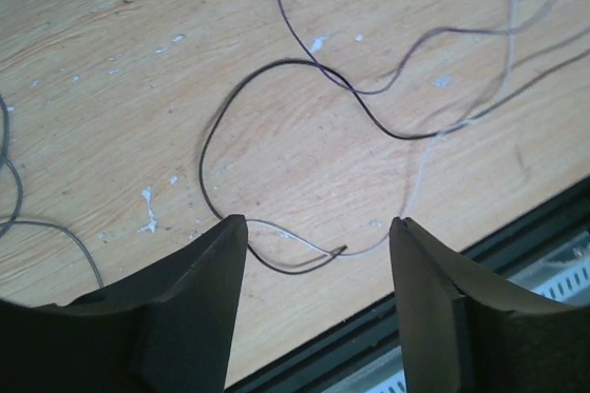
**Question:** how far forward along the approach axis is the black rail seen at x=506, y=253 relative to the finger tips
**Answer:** 135 millimeters

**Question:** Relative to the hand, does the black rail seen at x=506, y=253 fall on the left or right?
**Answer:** right

